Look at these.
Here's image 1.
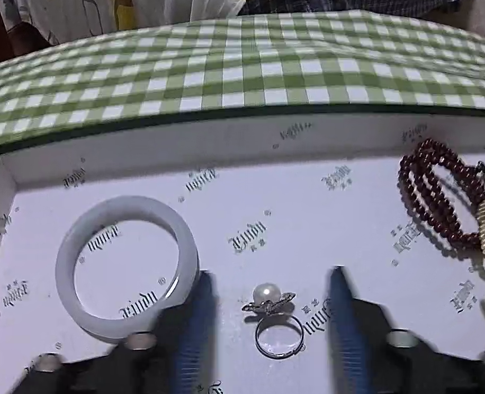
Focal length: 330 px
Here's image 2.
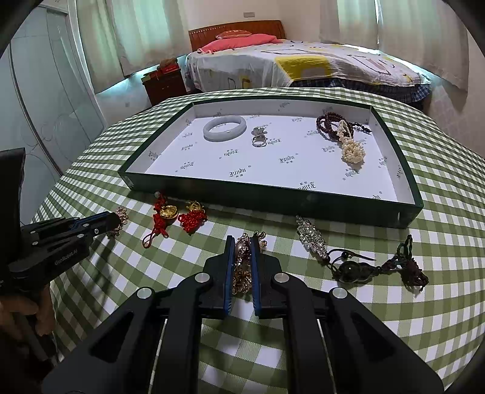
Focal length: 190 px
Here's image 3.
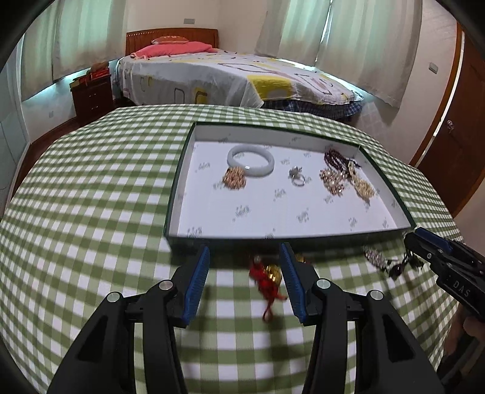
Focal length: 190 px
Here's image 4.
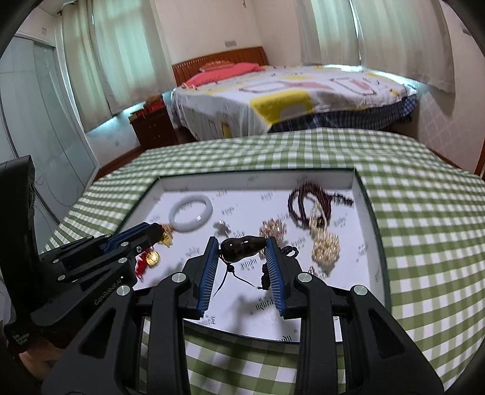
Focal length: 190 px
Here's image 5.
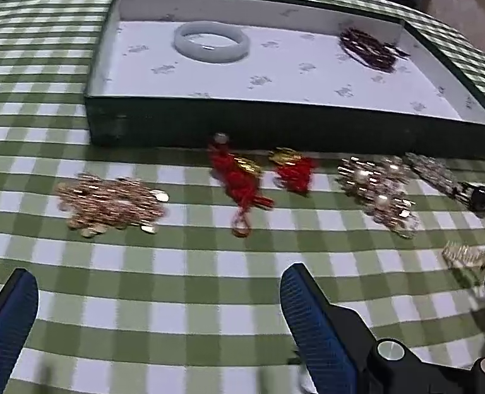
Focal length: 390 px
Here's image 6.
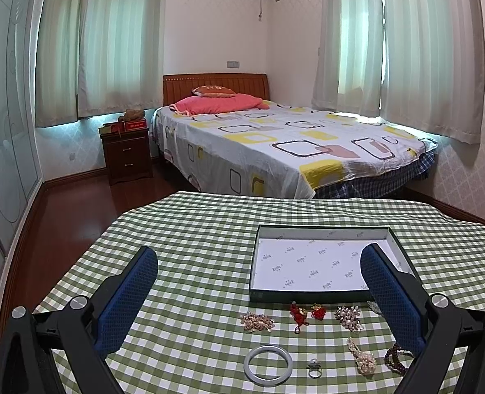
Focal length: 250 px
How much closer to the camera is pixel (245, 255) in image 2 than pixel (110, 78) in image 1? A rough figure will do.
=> 12 cm
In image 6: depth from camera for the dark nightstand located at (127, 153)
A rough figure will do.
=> about 213 cm
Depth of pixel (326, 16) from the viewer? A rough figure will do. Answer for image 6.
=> about 187 cm
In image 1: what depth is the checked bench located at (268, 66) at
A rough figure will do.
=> about 23 cm
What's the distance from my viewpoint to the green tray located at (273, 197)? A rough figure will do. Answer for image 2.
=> about 15 cm
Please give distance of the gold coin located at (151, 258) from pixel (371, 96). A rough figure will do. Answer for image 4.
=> about 106 cm
